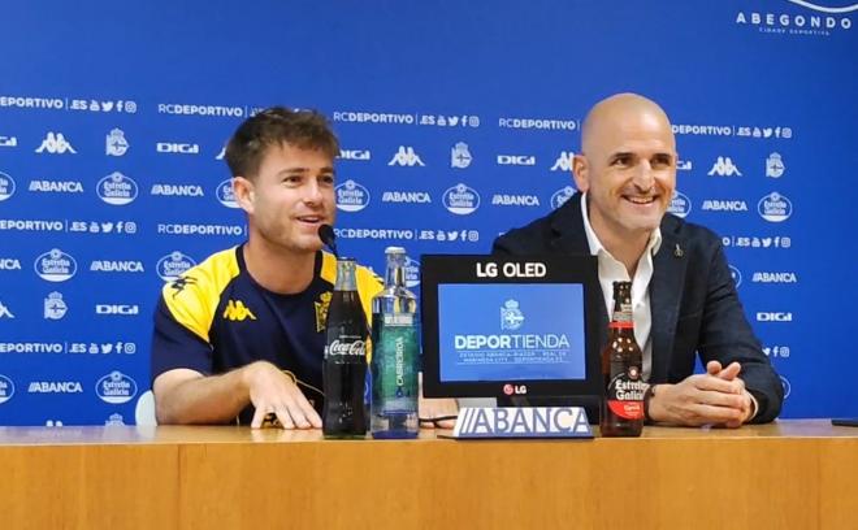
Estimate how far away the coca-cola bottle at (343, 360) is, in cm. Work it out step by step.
Opposite edges: (346, 259), (344, 438)
Real size parallel to the image plane ≈ 24.7 cm
Apparent size = sqrt((346 - 344)^2 + (438 - 259)^2) = 179 px
Focal length ≈ 2030 px
Depth = focal length * real size / apparent size = 2030 * 24.7 / 179 = 280.1 cm
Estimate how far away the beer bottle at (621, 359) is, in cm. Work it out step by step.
Opposite edges: (629, 281), (621, 437)
Real size parallel to the image plane ≈ 21.9 cm
Apparent size = sqrt((629 - 621)^2 + (437 - 281)^2) = 156 px
Depth = focal length * real size / apparent size = 2030 * 21.9 / 156 = 285.0 cm
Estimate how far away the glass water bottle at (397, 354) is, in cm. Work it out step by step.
Opposite edges: (394, 246), (394, 438)
Real size parallel to the image plane ≈ 26.6 cm
Apparent size = 438 - 246 = 192 px
Depth = focal length * real size / apparent size = 2030 * 26.6 / 192 = 281.2 cm
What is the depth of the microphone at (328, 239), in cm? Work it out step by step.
Opposite edges: (323, 224), (337, 259)
Real size parallel to the image plane ≈ 5.6 cm
Apparent size = sqrt((337 - 323)^2 + (259 - 224)^2) = 38 px
Depth = focal length * real size / apparent size = 2030 * 5.6 / 38 = 299.2 cm
